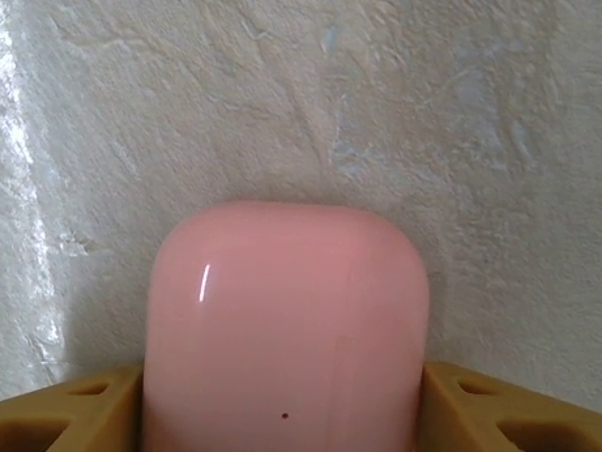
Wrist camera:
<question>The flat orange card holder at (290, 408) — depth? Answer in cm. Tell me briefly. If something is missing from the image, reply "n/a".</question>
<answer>n/a</answer>
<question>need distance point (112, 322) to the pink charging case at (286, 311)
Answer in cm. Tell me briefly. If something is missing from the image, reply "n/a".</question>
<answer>3.7 centimeters or so.</answer>
